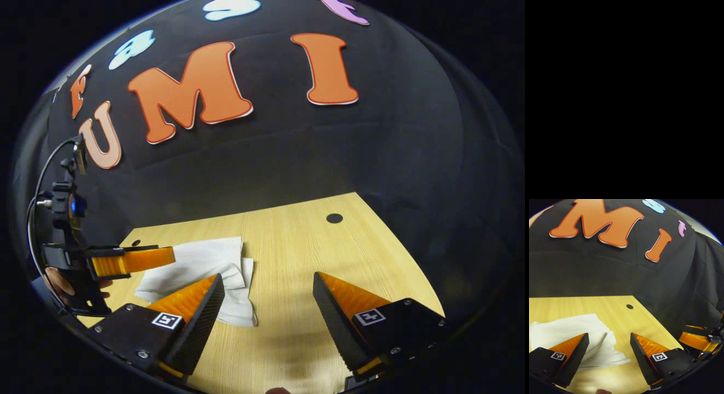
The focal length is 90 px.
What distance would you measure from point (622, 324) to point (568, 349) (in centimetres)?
42.3

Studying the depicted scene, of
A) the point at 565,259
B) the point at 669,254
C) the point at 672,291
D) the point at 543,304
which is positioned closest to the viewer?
the point at 565,259

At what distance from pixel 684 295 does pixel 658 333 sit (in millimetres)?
536

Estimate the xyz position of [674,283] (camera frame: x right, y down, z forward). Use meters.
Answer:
(0.460, -0.137, 0.729)

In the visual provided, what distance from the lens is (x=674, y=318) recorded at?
2.676ft

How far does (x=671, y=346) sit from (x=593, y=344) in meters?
0.456

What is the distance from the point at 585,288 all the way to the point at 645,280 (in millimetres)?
492

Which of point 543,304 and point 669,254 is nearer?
point 543,304

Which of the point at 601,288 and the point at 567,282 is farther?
the point at 601,288

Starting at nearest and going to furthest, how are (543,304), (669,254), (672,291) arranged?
(543,304), (669,254), (672,291)

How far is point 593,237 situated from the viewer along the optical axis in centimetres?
28.2

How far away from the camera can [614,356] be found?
0.267m

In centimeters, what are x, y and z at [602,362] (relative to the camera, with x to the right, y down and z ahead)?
(-7.4, 28.4, 22.8)

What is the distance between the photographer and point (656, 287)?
81.4 cm

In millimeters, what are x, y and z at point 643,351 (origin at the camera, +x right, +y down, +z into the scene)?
(26, 77, 89)

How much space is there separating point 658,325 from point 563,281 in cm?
70.5

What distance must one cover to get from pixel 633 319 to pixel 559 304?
19.32 inches

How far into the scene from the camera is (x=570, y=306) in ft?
1.447

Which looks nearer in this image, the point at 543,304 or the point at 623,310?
the point at 543,304

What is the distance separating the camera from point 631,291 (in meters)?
0.761

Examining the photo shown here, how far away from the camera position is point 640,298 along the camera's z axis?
0.886 m

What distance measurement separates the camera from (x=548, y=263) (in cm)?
26.0

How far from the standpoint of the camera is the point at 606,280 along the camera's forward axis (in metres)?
0.539
